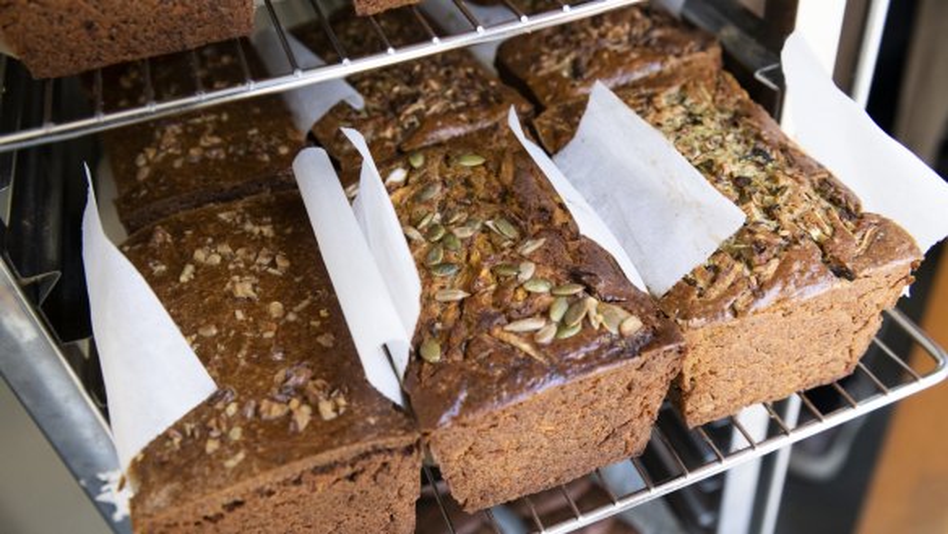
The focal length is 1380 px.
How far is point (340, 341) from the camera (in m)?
0.602
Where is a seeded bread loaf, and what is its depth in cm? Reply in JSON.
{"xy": [773, 260], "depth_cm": 61.7}
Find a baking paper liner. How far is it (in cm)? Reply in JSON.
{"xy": [135, 346], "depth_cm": 57.9}
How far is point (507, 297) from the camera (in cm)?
59.8
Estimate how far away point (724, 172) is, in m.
0.654
